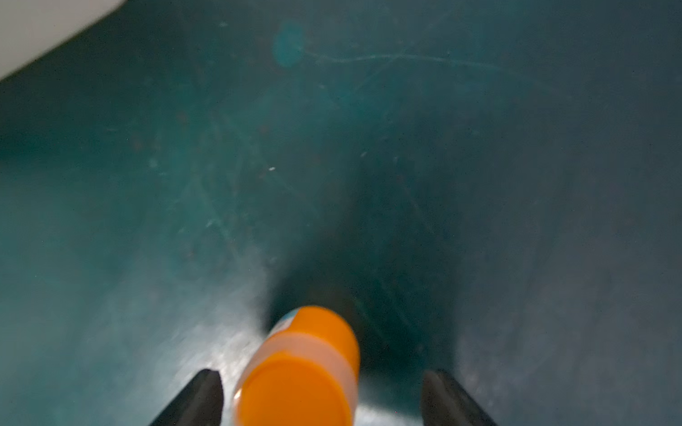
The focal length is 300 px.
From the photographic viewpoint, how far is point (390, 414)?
111 mm

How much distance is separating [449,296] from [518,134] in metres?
0.055

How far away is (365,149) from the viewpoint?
4.28 inches

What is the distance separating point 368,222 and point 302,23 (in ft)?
0.231

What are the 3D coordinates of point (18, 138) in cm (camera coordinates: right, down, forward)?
(-13.6, -3.0, 11.5)

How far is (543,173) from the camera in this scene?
0.106 meters

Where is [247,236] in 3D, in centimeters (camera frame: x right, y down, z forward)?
(-3.6, 0.8, 11.2)

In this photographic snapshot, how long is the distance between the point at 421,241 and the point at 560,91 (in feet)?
0.203

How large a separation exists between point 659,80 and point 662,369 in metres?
0.085

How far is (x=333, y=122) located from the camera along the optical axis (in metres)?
0.109

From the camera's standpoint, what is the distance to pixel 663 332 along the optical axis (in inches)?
4.20

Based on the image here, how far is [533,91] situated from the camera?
106 mm

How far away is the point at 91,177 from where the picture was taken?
0.375 feet

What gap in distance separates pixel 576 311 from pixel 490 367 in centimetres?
3.2

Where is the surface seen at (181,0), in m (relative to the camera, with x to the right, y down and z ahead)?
(-0.061, -0.075, 0.111)

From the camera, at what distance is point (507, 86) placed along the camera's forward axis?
0.106 m

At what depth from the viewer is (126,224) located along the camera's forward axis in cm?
11.4

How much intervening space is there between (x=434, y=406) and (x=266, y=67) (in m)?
0.117
